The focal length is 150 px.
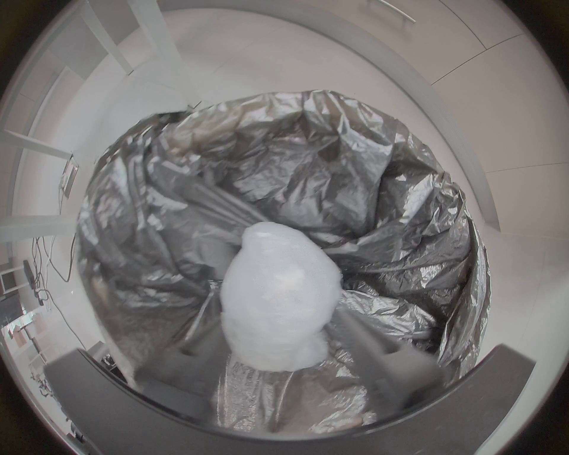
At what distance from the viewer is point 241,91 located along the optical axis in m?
0.270

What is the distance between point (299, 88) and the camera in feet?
0.935

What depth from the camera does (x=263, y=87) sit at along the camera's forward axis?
27.5cm

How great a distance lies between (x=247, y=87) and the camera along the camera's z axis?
0.271 m

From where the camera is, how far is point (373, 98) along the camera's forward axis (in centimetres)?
31.1

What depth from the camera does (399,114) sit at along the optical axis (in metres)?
0.325
